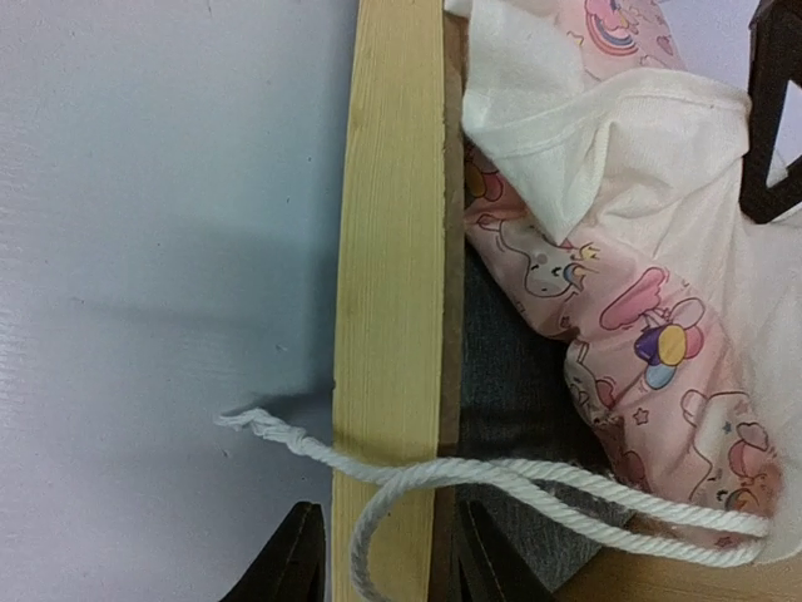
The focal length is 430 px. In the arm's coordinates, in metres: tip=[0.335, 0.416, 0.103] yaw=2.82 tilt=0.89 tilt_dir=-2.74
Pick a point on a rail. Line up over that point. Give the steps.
Rail: pixel (390, 251)
Where the gripper would land: (222, 438)
Error right in the picture ≈ 0.025 m
Error up in the picture ≈ 0.071 m
Picture right, in the arm's axes = (cos(yaw), sin(yaw)) = (cos(2.82), sin(2.82)) = (-0.949, 0.316)
Picture up, in the arm's axes = (-sin(yaw), cos(yaw)) = (-0.316, -0.949)
Move = error right × picture right + error up × picture up = 0.025 × (-0.949, 0.316) + 0.071 × (-0.316, -0.949) = (-0.046, -0.059) m
Goal = tip + move = (0.335, 0.416) + (-0.046, -0.059) = (0.289, 0.357) m
Distance to move = √((-0.046)² + (-0.059)²) = 0.075 m
Lined up already (within 0.02 m)? 0.075 ≥ 0.02, so no
